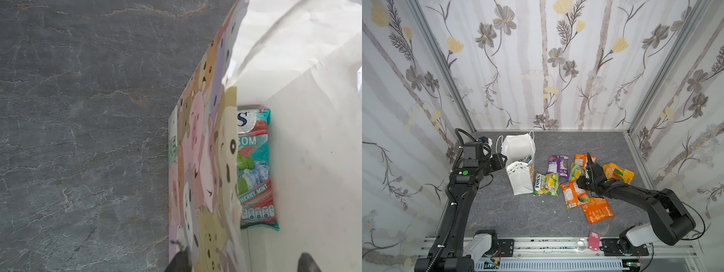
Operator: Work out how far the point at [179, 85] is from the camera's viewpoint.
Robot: 39 cm
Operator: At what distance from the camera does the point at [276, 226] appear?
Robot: 28 cm
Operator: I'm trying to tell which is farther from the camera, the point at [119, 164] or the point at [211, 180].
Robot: The point at [119, 164]
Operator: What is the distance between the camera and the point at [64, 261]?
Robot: 31 cm
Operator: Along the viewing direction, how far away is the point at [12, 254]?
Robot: 31 cm
